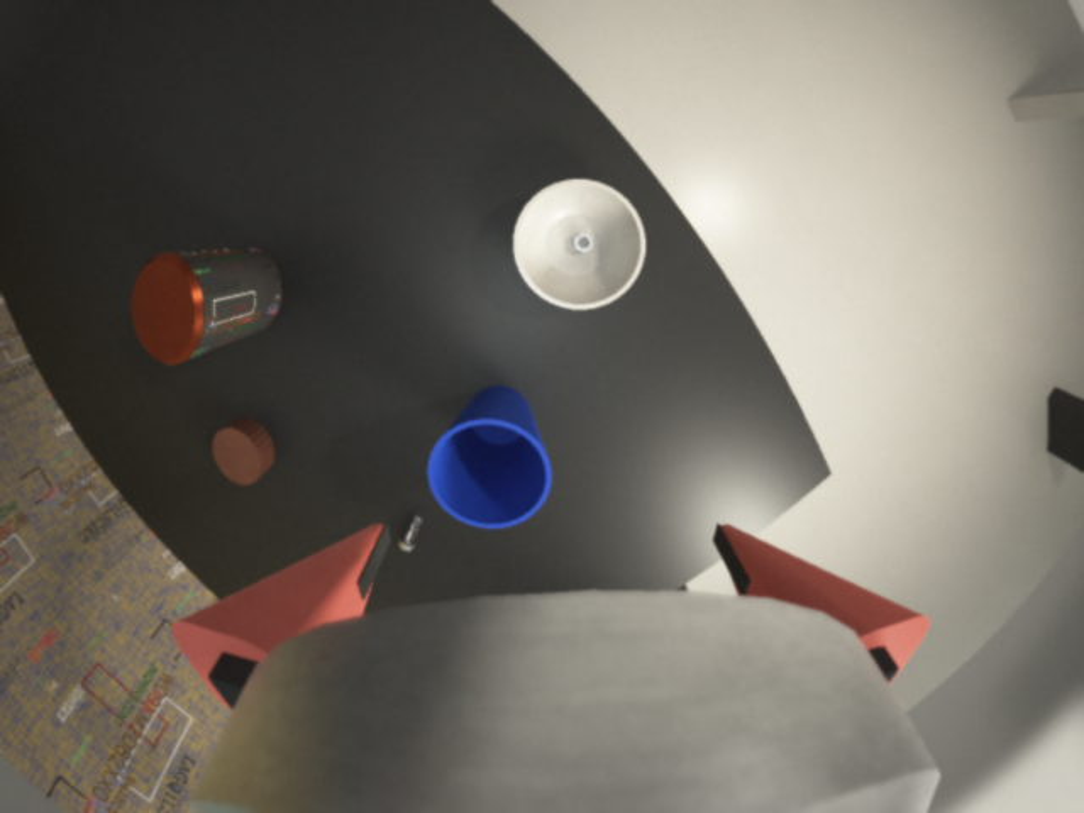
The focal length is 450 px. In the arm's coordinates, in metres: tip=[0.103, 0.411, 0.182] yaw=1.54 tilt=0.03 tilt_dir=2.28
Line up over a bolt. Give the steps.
Bolt: at (410, 534)
Going straight down, the gripper lands at: (535, 332)
Error right in the image ≈ -0.113 m
Error up in the image ≈ -0.177 m
Image right, in the arm's axes = (cos(yaw), sin(yaw)) = (cos(1.54), sin(1.54)) = (0.031, 1.000)
Image up, in the arm's axes = (-sin(yaw), cos(yaw)) = (-1.000, 0.031)
Move = error right · image right + error up · image up = -0.113 · (0.031, 1.000) + (-0.177) · (-1.000, 0.031) = (0.173, -0.118) m
New position = tip + move = (0.103, 0.411) + (0.173, -0.118) = (0.276, 0.293) m
Length of the move = √(0.173² + (-0.118)²) = 0.209 m
Lined up to begin with (within 0.02 m)? 0.209 ≥ 0.02, so no
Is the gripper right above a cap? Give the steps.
Cap: at (243, 451)
Going straight down, the gripper lands at: (535, 332)
Error right in the image ≈ -0.259 m
Error up in the image ≈ -0.091 m
Image right, in the arm's axes = (cos(yaw), sin(yaw)) = (cos(1.54), sin(1.54)) = (0.031, 1.000)
Image up, in the arm's axes = (-sin(yaw), cos(yaw)) = (-1.000, 0.031)
Move = error right · image right + error up · image up = -0.259 · (0.031, 1.000) + (-0.091) · (-1.000, 0.031) = (0.083, -0.262) m
New position = tip + move = (0.103, 0.411) + (0.083, -0.262) = (0.186, 0.149) m
Length of the move = √(0.083² + (-0.262)²) = 0.275 m
Lined up (within 0.02 m)? 0.275 ≥ 0.02, so no
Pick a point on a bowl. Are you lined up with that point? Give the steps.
Bowl: at (558, 253)
Going straight down, the gripper lands at: (535, 332)
Error right in the image ≈ 0.016 m
Error up in the image ≈ 0.060 m
Image right, in the arm's axes = (cos(yaw), sin(yaw)) = (cos(1.54), sin(1.54)) = (0.031, 1.000)
Image up, in the arm's axes = (-sin(yaw), cos(yaw)) = (-1.000, 0.031)
Move = error right · image right + error up · image up = 0.016 · (0.031, 1.000) + 0.060 · (-1.000, 0.031) = (-0.060, 0.018) m
New position = tip + move = (0.103, 0.411) + (-0.060, 0.018) = (0.043, 0.429) m
Length of the move = √((-0.060)² + 0.018²) = 0.063 m
Lined up (within 0.02 m)? 0.063 ≥ 0.02, so no
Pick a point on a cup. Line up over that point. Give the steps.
Cup: at (492, 461)
Going straight down, the gripper lands at: (535, 332)
Error right in the image ≈ -0.033 m
Error up in the image ≈ -0.093 m
Image right, in the arm's axes = (cos(yaw), sin(yaw)) = (cos(1.54), sin(1.54)) = (0.031, 1.000)
Image up, in the arm's axes = (-sin(yaw), cos(yaw)) = (-1.000, 0.031)
Move = error right · image right + error up · image up = -0.033 · (0.031, 1.000) + (-0.093) · (-1.000, 0.031) = (0.092, -0.036) m
New position = tip + move = (0.103, 0.411) + (0.092, -0.036) = (0.195, 0.375) m
Length of the move = √(0.092² + (-0.036)²) = 0.099 m
Lined up to begin with (within 0.02 m)? 0.099 ≥ 0.02, so no
